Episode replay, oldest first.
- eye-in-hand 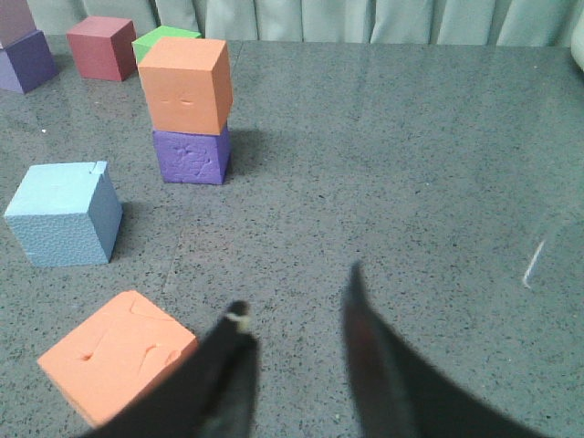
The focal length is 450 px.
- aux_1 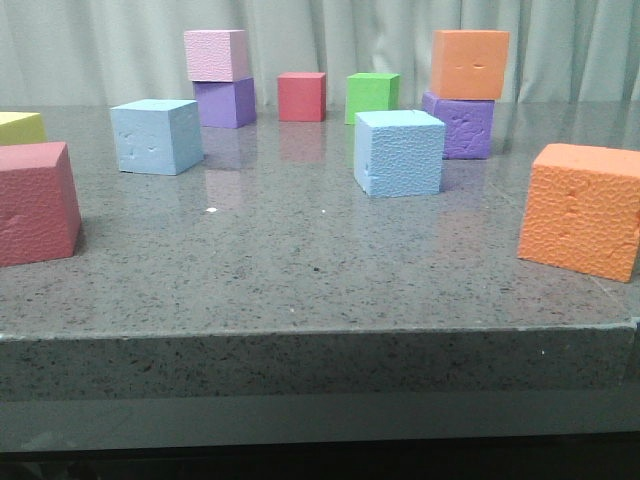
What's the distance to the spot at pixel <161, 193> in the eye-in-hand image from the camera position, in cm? Measured from the camera, the spot at pixel <161, 193> in the eye-in-hand image is 43.5 centimetres away.
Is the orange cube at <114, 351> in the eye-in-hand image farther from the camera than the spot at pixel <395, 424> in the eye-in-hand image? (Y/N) Y
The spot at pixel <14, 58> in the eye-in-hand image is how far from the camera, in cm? The depth of the spot at pixel <14, 58> in the eye-in-hand image is 54.7 centimetres.
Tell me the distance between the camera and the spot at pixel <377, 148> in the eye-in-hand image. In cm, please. The distance between the lens and the spot at pixel <377, 148> in the eye-in-hand image is 49.1 centimetres.
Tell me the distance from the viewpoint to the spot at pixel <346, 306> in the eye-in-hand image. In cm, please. Seen from the camera, the spot at pixel <346, 306> in the eye-in-hand image lies at a depth of 10.6 centimetres.
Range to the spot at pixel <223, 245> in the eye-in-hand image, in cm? The spot at pixel <223, 245> in the eye-in-hand image is at a depth of 38.5 centimetres.
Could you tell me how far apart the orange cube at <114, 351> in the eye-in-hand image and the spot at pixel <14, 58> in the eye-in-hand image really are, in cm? The distance separating the orange cube at <114, 351> in the eye-in-hand image and the spot at pixel <14, 58> in the eye-in-hand image is roughly 46.1 centimetres.
